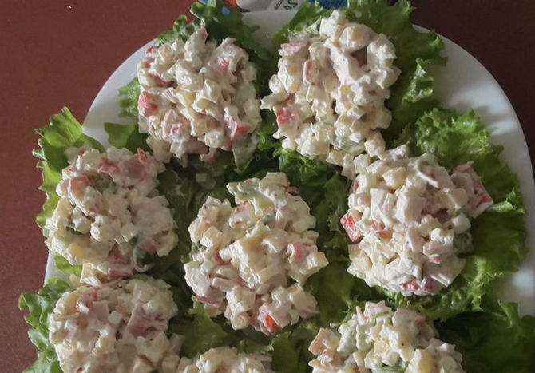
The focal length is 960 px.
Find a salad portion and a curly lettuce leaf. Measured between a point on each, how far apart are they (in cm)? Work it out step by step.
Salad portion: pixel (334, 90), depth ≈ 50.7 cm
Curly lettuce leaf: pixel (488, 225), depth ≈ 47.4 cm
Gap in the image plane ≈ 10.2 cm
Depth gap = 50.7 - 47.4 = 3.3 cm
Distance = √(gap in the image plane² + depth gap²) = √(10.2² + 3.3²) = 10.7 cm
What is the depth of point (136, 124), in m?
0.574
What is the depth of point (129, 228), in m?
0.537
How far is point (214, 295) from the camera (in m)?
0.523
